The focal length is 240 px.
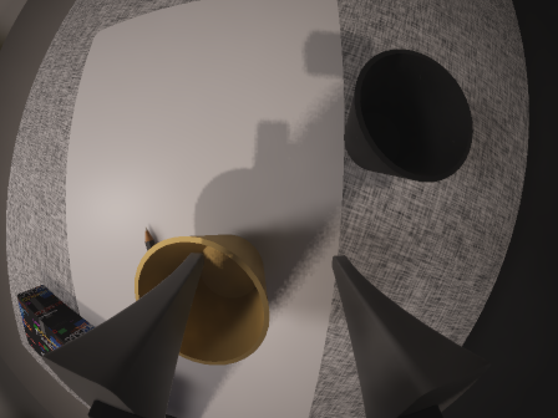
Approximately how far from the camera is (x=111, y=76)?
187 millimetres

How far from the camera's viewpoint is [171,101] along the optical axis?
0.186 meters

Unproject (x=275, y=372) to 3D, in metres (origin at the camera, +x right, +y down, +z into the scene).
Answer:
(-0.002, 0.164, 0.200)

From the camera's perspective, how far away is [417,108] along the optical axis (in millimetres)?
136

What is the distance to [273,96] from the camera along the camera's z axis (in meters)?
0.180

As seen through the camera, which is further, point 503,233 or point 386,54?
point 503,233

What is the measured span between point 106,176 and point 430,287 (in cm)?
33.4

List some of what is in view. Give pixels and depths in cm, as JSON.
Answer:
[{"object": "cup", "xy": [216, 296], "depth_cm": 18.8}]

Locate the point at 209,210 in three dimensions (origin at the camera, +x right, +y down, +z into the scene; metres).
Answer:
(-0.057, 0.002, 0.191)

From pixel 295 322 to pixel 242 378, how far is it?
93 millimetres

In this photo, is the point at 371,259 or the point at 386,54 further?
the point at 371,259

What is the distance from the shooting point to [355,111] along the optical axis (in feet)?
0.332

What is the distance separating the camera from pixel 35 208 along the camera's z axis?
0.688 ft

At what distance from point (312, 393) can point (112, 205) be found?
28.3 cm

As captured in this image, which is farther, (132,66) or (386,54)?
(132,66)

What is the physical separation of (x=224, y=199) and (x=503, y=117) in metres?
0.306

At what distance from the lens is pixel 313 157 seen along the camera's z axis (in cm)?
18.2

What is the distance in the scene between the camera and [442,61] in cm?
16.6
